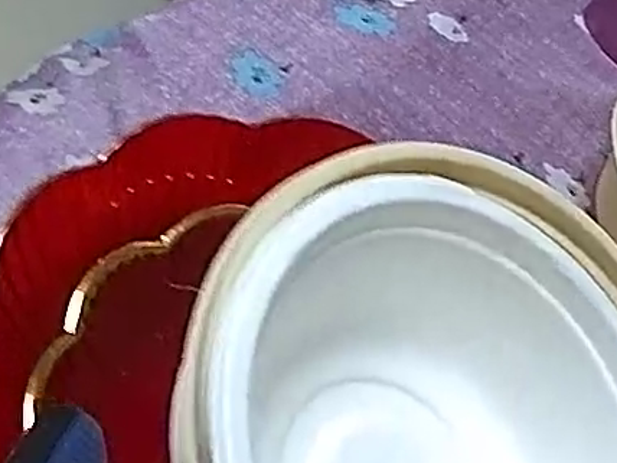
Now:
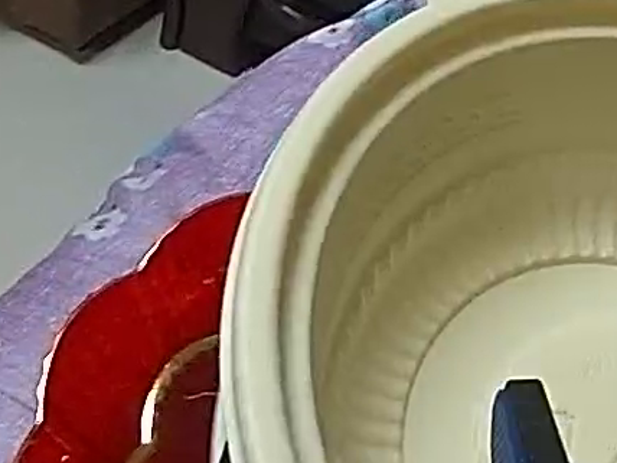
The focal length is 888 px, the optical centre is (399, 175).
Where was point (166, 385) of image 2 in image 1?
[94, 285]
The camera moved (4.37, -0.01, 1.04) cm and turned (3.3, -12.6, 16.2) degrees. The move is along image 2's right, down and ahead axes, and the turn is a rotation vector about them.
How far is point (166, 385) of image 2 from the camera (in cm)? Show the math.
Match in image 1: (94, 285)
Lens distortion: too large to triangulate
Depth ≈ 21.9 cm
